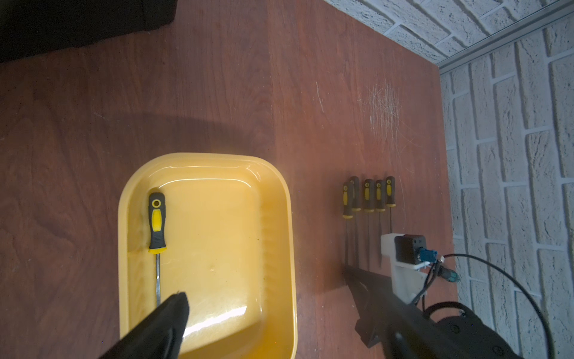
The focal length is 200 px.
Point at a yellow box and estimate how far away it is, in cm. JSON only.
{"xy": [228, 256], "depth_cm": 26.7}
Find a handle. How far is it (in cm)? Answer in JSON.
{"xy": [156, 203], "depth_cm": 22.2}
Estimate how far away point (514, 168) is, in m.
0.540
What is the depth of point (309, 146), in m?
0.353
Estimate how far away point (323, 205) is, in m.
0.358
